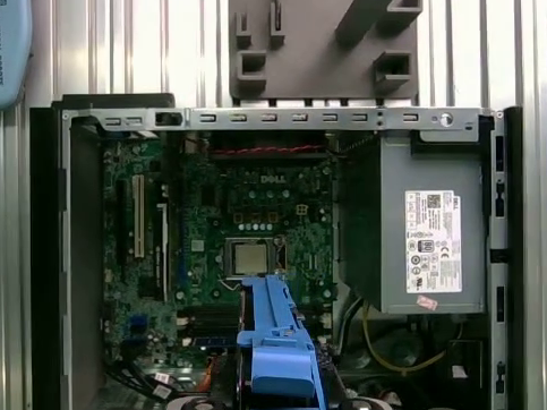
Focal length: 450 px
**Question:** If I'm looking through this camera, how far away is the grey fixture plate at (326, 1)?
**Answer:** 19.2 inches.

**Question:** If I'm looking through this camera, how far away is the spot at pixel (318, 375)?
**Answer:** 5.3 inches.

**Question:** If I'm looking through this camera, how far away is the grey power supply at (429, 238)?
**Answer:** 13.6 inches.

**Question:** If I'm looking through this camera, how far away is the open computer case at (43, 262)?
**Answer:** 12.2 inches.

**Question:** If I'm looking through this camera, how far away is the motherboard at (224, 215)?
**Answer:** 18.7 inches.

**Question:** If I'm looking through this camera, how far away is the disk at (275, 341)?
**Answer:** 5.8 inches.

